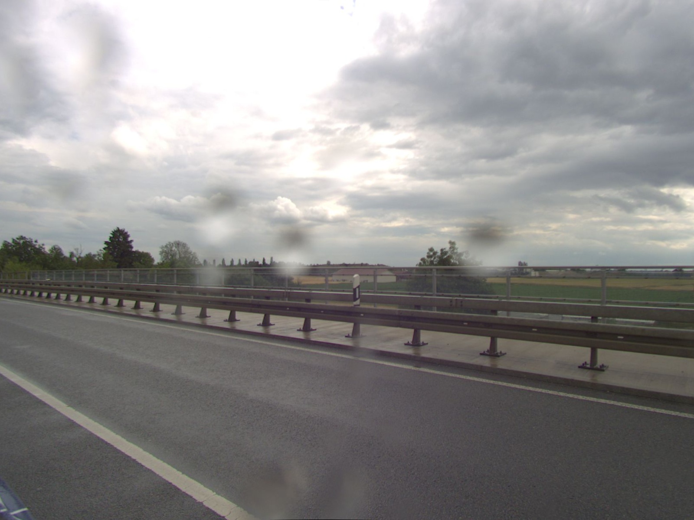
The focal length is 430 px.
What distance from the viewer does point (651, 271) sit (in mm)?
8144

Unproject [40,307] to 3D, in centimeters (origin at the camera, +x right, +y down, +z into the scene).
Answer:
(-1209, 180, 1651)

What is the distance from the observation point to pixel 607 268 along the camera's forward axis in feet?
28.0

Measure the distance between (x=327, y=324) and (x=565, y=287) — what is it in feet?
16.8

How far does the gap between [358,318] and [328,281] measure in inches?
208

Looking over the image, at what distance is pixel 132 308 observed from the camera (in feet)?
46.1

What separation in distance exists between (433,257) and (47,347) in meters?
36.9

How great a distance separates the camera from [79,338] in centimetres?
877

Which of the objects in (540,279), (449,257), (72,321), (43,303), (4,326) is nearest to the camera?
(540,279)

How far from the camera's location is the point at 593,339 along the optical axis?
5.55 m

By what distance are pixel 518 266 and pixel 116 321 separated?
10.4m

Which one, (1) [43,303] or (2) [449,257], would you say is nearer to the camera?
(1) [43,303]

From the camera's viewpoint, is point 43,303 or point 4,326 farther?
point 43,303

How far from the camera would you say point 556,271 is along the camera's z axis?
352 inches

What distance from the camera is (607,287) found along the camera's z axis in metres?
8.56

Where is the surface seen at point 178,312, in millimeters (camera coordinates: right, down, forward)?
(-4939, 1481, 12431)

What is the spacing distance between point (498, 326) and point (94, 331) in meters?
8.62

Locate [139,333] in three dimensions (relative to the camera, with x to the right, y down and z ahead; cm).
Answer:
(-459, 159, 937)

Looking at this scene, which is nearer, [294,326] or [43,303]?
[294,326]

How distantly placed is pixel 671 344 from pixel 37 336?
11.2m

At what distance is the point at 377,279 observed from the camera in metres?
12.0

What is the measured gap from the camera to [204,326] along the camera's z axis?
1013 centimetres

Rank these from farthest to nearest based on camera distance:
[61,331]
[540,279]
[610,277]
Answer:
[61,331] → [540,279] → [610,277]
